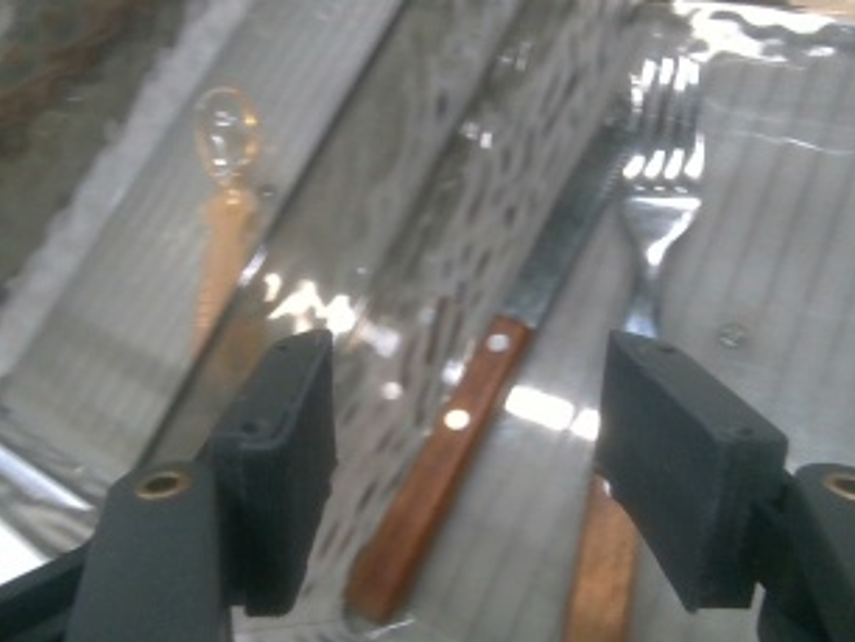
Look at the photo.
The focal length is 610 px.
Q1. Width across the wooden handle at pixel (389, 556), please. I need it in millimetres.
A1. 14

Q2. which one is more distant the wooden handle at pixel (389, 556) or the fork at pixel (666, 154)
A2. fork

Q3. Longest side of the wooden handle at pixel (389, 556) — how long? I need it in millimetres.
A3. 100

